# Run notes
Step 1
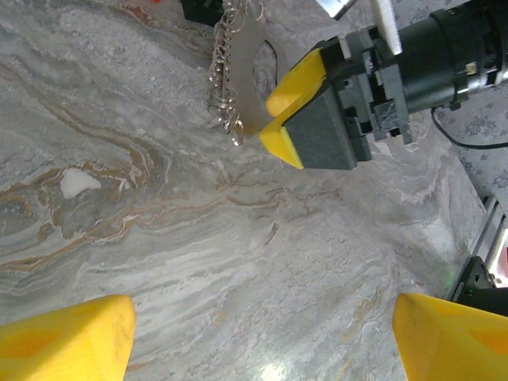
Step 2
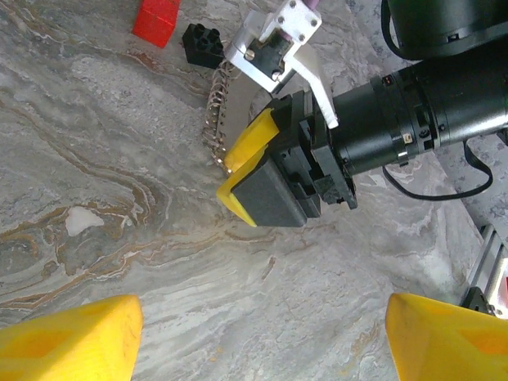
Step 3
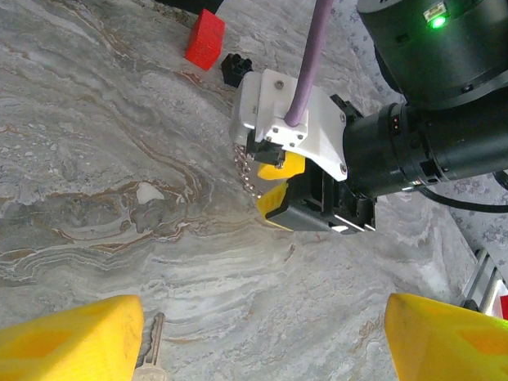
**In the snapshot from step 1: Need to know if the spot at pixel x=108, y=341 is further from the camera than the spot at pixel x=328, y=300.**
No

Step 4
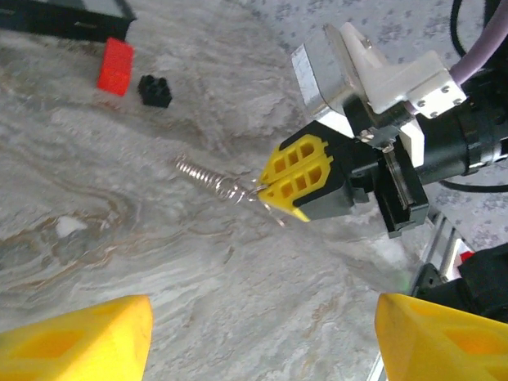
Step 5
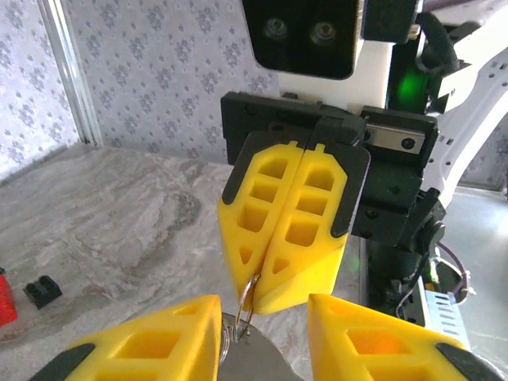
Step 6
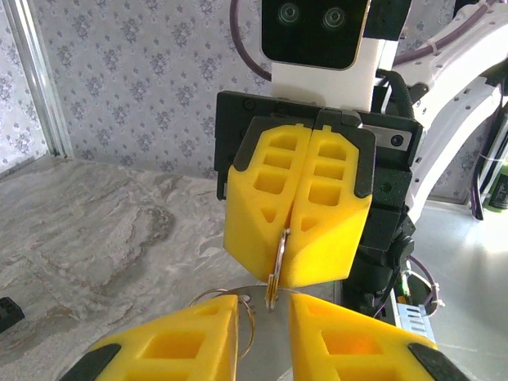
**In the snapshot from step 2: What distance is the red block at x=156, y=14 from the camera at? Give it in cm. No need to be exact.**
It's roughly 27 cm from the lens.

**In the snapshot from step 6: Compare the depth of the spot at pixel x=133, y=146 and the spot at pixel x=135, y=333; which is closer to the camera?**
Pretty sure it's the spot at pixel x=135, y=333.

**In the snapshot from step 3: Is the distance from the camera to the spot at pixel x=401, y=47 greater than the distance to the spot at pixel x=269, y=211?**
No

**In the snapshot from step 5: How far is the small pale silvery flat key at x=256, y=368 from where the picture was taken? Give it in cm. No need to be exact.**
35 cm from the camera.

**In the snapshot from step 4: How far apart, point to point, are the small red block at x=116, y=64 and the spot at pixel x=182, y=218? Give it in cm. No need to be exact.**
I'd say 19 cm.

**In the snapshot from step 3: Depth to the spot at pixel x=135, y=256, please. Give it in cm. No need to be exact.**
About 23 cm from the camera.

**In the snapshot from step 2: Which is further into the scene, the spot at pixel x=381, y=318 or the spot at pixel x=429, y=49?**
My answer is the spot at pixel x=381, y=318.

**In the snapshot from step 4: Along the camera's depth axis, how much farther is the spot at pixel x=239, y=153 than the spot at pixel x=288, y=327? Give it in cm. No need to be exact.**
The spot at pixel x=239, y=153 is farther by 11 cm.

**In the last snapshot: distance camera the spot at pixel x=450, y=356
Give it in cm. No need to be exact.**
Roughly 39 cm from the viewpoint.

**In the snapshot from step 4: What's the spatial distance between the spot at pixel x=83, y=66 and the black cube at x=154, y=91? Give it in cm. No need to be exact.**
Best guess: 8 cm.

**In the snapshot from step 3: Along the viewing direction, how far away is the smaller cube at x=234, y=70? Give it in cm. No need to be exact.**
The depth is 37 cm.

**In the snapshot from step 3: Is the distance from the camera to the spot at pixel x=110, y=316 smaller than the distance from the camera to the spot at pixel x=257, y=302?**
Yes

